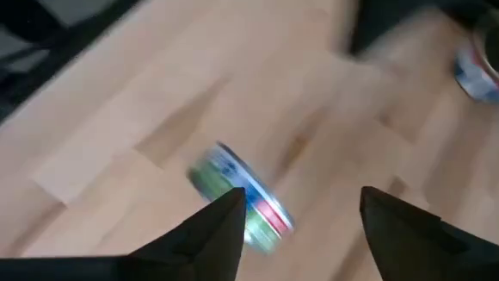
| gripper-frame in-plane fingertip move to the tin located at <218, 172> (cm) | 5.2 to the left, 2.2 down |
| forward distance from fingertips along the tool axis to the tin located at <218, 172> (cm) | 7.0 |
